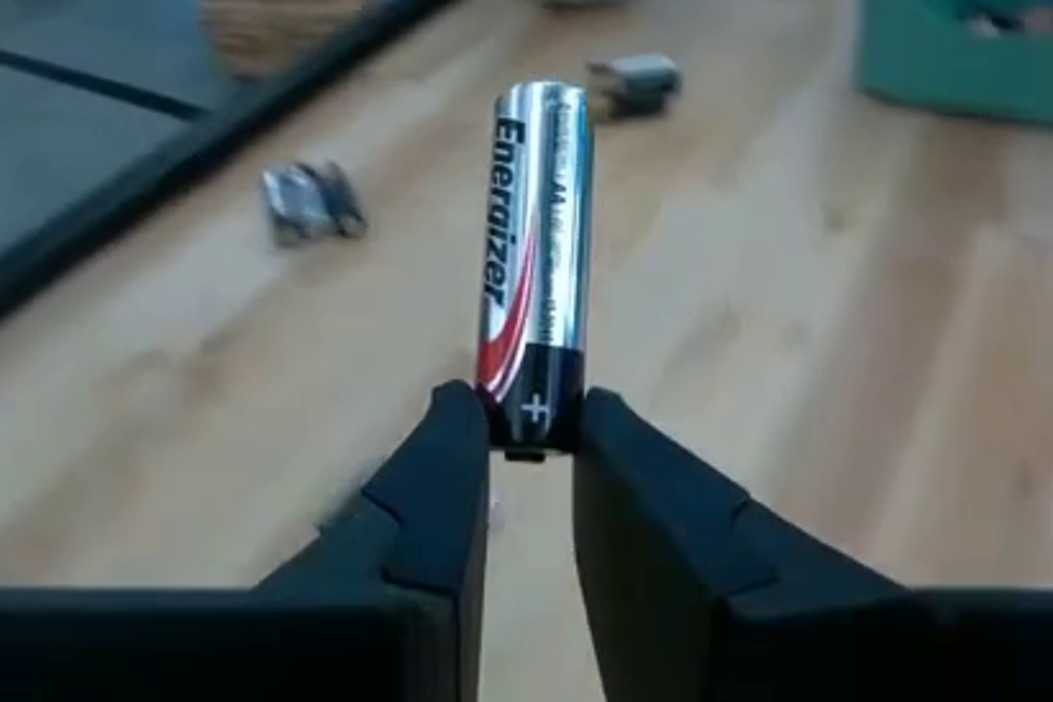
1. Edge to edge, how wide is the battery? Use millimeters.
13 mm
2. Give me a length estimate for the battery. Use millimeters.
49 mm
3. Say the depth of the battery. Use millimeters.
105 mm
